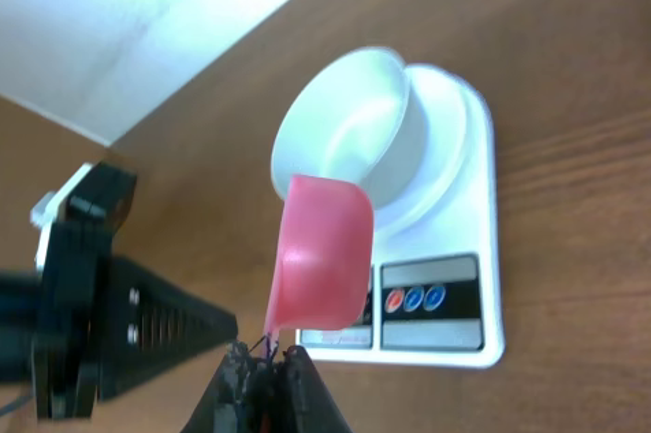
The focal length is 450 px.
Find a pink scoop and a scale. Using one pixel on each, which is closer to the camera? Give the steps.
Pink scoop: at (326, 230), depth ≈ 10.5 cm
Scale: at (430, 321), depth ≈ 26.8 cm
Depths: 10.5 < 26.8
Answer: pink scoop
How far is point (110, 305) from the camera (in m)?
0.227
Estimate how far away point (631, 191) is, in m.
0.232
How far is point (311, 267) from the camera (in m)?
0.103
